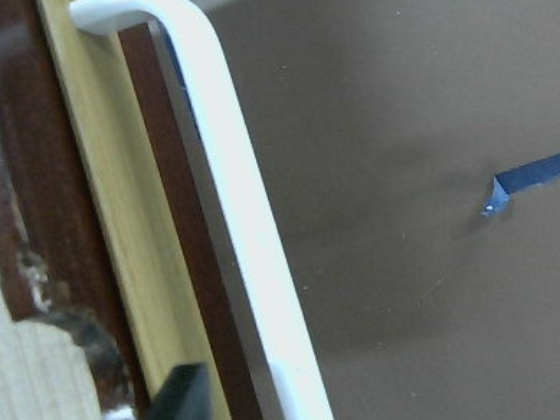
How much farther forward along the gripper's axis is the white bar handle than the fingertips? ~1.1 centimeters
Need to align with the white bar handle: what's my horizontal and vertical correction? left: 7.2 centimeters, then up: 8.8 centimeters
